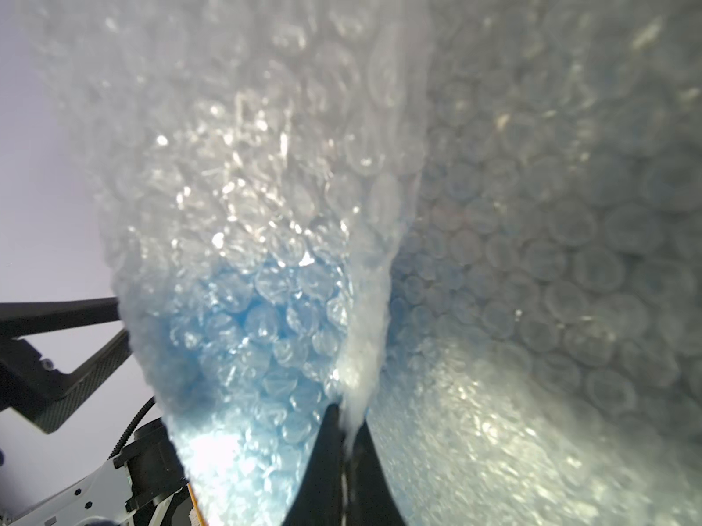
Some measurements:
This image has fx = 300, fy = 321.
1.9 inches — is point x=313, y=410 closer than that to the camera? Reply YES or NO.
NO
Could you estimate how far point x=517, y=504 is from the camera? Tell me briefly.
Around 4.4 inches.
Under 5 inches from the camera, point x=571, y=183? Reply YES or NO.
YES
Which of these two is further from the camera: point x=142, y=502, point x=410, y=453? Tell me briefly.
Probably point x=142, y=502.
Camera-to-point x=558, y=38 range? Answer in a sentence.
I'd say 2.5 inches.
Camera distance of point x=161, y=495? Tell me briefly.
13.3 inches or so.
